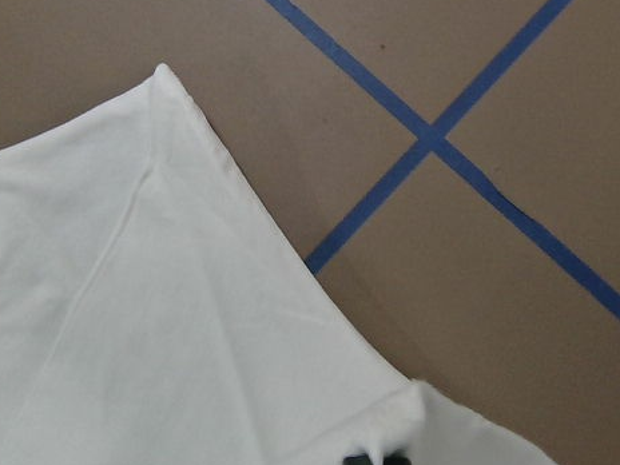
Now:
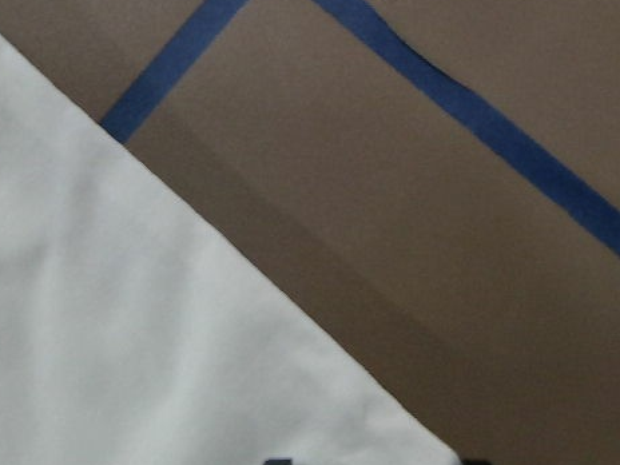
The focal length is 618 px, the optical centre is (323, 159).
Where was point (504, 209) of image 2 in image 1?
[556, 289]
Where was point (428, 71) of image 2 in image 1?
[515, 210]
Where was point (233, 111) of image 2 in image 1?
[407, 226]
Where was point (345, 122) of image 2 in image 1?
[469, 235]
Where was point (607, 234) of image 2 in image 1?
[614, 306]
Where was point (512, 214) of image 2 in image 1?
[561, 292]
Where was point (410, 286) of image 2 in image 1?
[503, 328]
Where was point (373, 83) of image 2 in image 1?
[485, 215]
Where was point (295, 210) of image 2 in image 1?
[440, 282]
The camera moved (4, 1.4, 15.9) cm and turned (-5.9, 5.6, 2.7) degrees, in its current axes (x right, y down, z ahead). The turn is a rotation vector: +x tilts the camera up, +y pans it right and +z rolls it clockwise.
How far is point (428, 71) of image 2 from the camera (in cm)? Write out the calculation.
In image 1: (515, 210)
Lens distortion: small
Without the rotation = (515, 210) rotated by (5.9, -5.6, -2.7) degrees = (451, 138)
Disparity in y = 138 - 71 = 67 px
Pixels from centre = 138 - 159 = -21 px
Depth = (focal length * move down - pixels from centre * move ahead) / disparity = (618 * 1.4 - (-21) * 15.9) / 67 = (865.2 - (-333.9)) / 67 = 1199.1 / 67 = 17.9 cm
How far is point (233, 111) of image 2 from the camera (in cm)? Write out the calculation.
In image 1: (407, 226)
Lens distortion: small
Without the rotation = (407, 226) rotated by (5.9, -5.6, -2.7) degrees = (347, 159)
Disparity in x = 347 - 233 = 114 px
Pixels from centre = 347 - 323 = 24 px
Depth = (focal length * move right - pixels from centre * move ahead) / disparity = (618 * 4 - 24 * 15.9) / 114 = (2472 - 381.6) / 114 = 2090.4 / 114 = 18.3 cm
